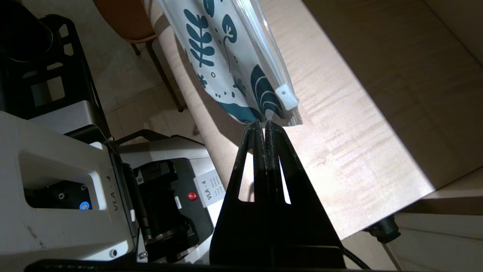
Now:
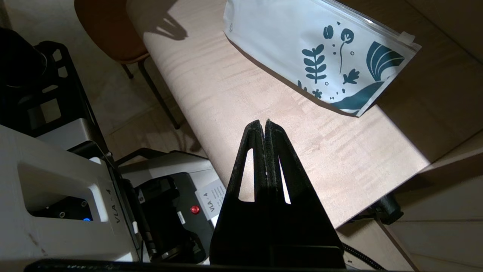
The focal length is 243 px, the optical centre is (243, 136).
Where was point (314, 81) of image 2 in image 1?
moved
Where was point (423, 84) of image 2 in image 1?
[439, 106]
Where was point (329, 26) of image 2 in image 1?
moved
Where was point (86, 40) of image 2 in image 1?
[95, 10]
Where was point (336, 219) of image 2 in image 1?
hidden
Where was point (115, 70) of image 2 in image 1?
[122, 44]
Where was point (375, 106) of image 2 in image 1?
[386, 124]
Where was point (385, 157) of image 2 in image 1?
[390, 179]
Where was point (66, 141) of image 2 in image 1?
[68, 124]
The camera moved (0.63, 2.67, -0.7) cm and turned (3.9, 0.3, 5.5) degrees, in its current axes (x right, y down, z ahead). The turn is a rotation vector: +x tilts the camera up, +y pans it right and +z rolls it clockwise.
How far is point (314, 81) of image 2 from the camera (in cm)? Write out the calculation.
Same point in image 1: it moved, so can't triangulate
Depth by eye ≈ 29.4 cm
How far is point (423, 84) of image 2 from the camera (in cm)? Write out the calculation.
Same point in image 1: (439, 106)
Lens distortion: small
With the camera's turn undone = (439, 106) rotated by (-3.9, -0.3, -5.5) degrees = (432, 104)
Parallax in y = 104 − 84 = 20 px
Pixels from centre = 104 − 136 = -32 px
Depth = (focal length × move down − pixels from centre × move ahead) / parallax = (243 × 2.67 − (-32) × (-0.7)) / 20 = (648.81 − 22.4) / 20 = 626.41 / 20 = 31.3 cm
